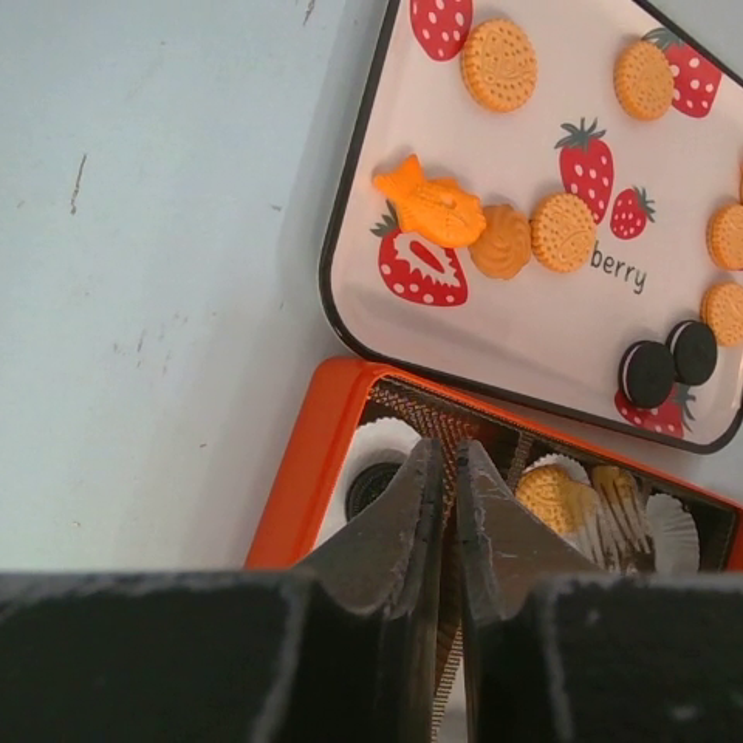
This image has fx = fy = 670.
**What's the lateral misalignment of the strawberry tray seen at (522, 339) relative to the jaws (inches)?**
right by 1.7 in

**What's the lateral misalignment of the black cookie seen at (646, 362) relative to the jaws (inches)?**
right by 5.1 in

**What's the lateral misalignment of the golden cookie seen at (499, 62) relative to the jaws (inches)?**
right by 1.0 in

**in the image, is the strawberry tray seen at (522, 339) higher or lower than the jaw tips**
higher

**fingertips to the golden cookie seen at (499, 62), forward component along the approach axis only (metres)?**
approximately 0.281 m

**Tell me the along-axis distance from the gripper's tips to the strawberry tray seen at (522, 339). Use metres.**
approximately 0.190 m

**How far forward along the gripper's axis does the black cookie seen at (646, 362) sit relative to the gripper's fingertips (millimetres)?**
approximately 209 mm

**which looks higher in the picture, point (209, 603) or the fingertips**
the fingertips

